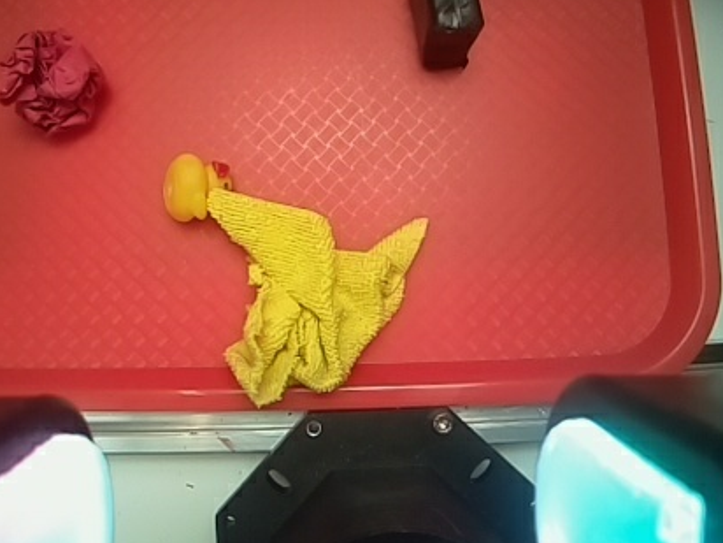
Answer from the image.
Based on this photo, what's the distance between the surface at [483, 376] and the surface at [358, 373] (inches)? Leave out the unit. 2.3
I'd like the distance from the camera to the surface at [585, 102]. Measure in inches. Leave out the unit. 11.7
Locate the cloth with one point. [311, 294]
